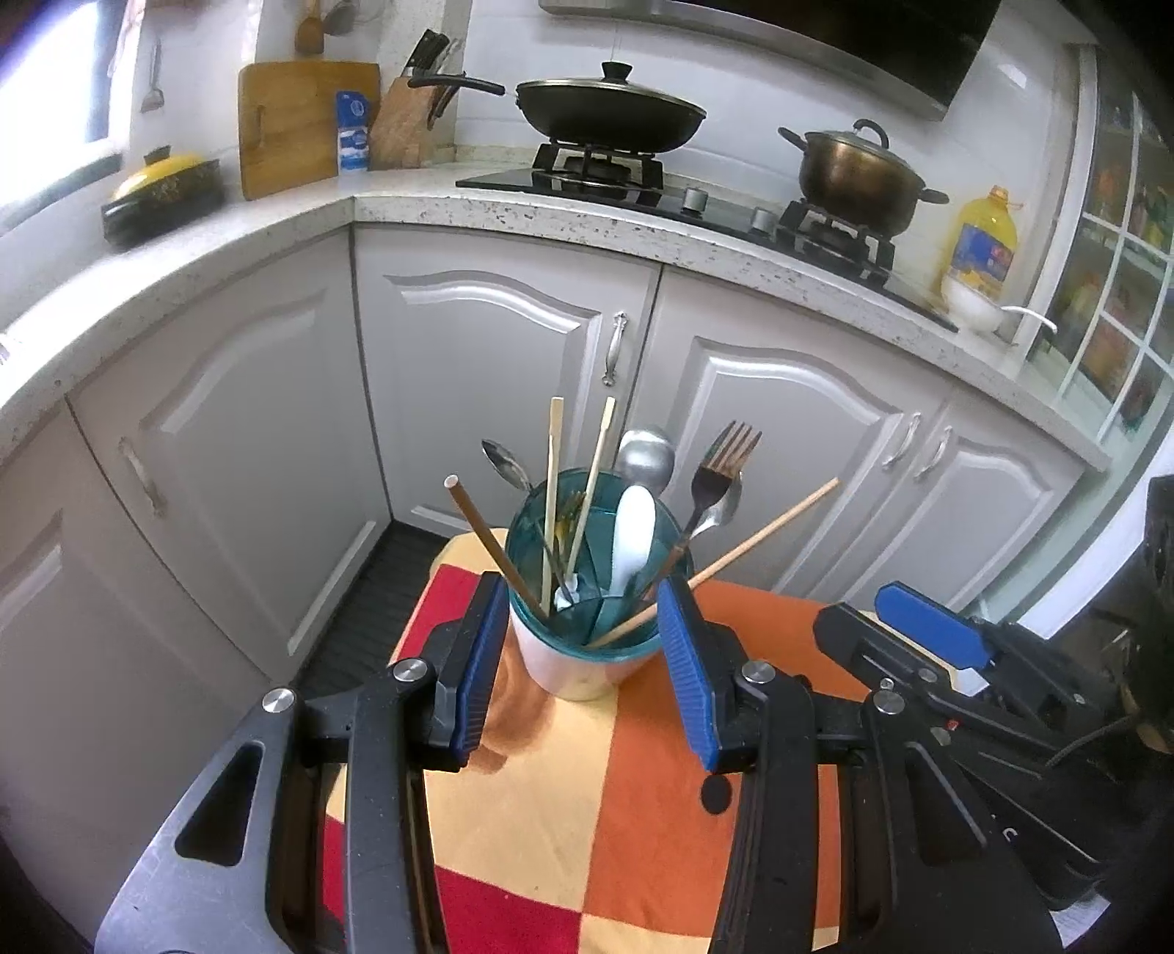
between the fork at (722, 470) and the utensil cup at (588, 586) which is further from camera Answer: utensil cup
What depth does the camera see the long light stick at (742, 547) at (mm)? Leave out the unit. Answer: 250
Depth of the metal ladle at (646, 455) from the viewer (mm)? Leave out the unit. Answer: 300
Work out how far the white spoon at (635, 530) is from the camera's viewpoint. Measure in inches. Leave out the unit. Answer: 11
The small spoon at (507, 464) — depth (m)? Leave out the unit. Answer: 0.28
